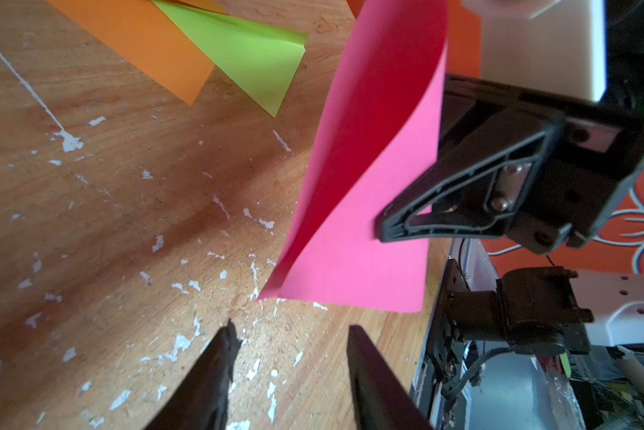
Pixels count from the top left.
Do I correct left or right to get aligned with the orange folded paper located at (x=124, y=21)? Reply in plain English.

Left!

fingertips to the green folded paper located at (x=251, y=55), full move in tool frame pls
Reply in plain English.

Estimate: 1.6 in to the left, 3.4 in up and 10.4 in forward.

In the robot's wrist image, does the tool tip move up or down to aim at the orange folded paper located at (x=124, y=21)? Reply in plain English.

That's a move up.

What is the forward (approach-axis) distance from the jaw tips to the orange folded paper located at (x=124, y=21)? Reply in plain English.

Roughly 7.1 in.

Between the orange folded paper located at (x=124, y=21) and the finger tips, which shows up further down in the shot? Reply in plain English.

In the shot, the finger tips appear further down.

